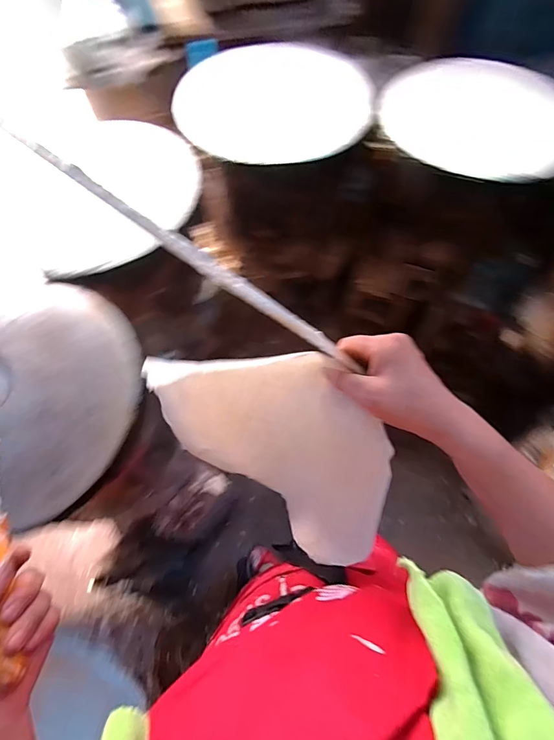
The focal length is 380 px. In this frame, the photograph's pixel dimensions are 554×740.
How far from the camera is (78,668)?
535 millimetres

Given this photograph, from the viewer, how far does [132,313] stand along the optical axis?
29.01 inches

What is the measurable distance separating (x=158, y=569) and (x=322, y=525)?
0.739 metres

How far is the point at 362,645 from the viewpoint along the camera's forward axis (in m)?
0.247

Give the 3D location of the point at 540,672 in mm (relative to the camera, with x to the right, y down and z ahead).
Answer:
(152, 175, 223)

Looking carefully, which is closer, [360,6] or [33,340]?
[33,340]

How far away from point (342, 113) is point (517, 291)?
0.555 meters

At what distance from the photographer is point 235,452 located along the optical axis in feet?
1.797

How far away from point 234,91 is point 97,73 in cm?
31.1

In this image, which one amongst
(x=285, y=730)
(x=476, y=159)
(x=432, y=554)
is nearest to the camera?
(x=285, y=730)

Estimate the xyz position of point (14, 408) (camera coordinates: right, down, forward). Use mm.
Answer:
(-342, 50, 501)

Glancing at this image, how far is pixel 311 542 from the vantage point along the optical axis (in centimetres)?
47.6

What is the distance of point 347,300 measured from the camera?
115.5 centimetres

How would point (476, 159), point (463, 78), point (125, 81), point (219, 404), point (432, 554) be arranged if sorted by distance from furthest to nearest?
point (432, 554)
point (125, 81)
point (463, 78)
point (476, 159)
point (219, 404)

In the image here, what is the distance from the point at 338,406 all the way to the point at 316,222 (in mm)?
691

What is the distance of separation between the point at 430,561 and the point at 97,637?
33.31 inches

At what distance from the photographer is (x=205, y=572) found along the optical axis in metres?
1.091

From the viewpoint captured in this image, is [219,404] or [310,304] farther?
[310,304]

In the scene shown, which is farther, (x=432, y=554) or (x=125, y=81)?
(x=432, y=554)

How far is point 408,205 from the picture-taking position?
861 millimetres

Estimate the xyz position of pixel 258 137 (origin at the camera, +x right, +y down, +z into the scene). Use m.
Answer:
(-0.037, -0.460, 0.763)

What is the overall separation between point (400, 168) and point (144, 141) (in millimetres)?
522

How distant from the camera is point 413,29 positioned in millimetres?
937
